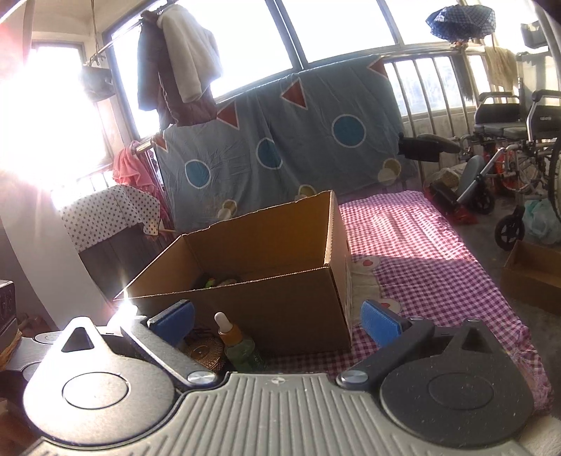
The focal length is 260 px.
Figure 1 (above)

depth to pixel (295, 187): 159.6 cm.
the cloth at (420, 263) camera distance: 31.8 cm.
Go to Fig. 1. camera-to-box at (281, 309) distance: 23.1 cm.
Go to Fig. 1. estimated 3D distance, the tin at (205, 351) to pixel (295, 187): 142.2 cm.
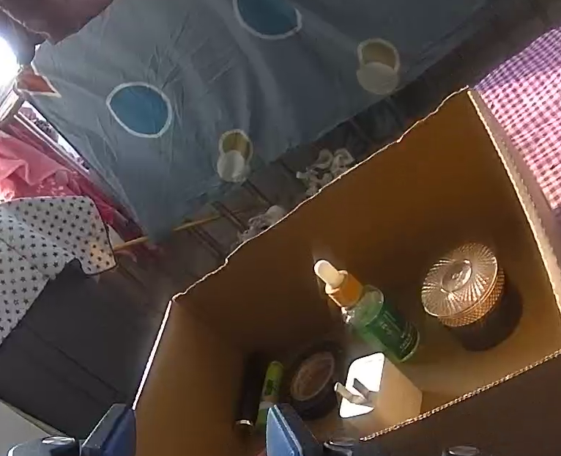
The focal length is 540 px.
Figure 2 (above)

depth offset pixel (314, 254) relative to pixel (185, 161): -133.8 cm.
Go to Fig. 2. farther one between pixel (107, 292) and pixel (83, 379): Pixel (107, 292).
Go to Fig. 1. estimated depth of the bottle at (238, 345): 22.4 cm.
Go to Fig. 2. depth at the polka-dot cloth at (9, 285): 113.6 cm.
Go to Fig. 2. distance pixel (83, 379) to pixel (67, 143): 88.4 cm.
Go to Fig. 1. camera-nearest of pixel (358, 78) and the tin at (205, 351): The tin at (205, 351).
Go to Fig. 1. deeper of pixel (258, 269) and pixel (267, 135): Pixel (267, 135).
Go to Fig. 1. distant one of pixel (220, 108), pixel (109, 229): Pixel (220, 108).
